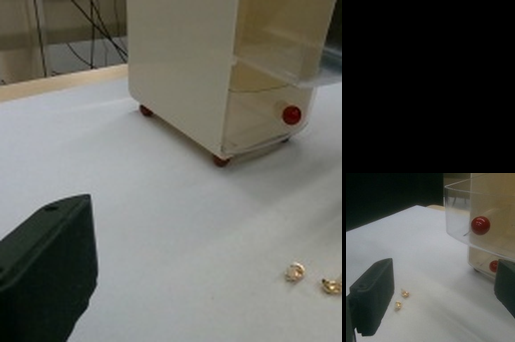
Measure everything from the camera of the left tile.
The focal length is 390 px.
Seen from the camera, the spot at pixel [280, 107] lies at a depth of 35 centimetres.
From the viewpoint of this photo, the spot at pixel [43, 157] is 37 centimetres away.
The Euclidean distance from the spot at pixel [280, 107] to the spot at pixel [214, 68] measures 8 centimetres.
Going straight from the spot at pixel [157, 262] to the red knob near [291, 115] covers 18 centimetres.
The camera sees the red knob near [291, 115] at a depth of 34 centimetres.
